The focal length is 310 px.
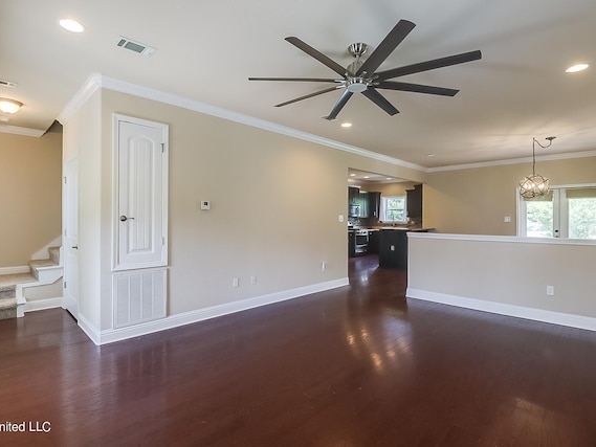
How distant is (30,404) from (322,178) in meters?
4.68

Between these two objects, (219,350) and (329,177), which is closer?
(219,350)

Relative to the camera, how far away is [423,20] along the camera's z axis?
222cm

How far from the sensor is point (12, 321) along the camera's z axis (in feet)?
12.8

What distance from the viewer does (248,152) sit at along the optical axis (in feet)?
14.8

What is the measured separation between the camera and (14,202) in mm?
5001

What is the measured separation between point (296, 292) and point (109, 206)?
308cm

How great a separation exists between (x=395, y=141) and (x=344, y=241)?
2.11 m

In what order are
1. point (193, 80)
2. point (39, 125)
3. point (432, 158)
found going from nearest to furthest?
point (193, 80) < point (39, 125) < point (432, 158)

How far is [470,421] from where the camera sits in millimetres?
2091

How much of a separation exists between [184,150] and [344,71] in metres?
2.29

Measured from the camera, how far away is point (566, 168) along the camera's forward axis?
6.88 m

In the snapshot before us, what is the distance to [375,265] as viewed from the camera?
8535mm

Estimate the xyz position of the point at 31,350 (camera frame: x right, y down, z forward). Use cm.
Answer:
(-269, 128, 310)

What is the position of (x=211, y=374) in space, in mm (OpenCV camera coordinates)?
(-753, 1304, 2664)

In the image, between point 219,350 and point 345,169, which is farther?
point 345,169

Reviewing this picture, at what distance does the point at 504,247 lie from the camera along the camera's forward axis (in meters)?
4.47

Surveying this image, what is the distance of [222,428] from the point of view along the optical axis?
1986 mm

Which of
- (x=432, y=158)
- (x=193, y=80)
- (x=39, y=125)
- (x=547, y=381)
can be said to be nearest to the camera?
(x=547, y=381)

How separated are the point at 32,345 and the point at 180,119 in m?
2.94

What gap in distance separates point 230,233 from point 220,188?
637 mm

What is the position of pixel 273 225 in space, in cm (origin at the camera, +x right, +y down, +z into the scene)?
(-38, 3, 486)

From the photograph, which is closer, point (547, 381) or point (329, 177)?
point (547, 381)
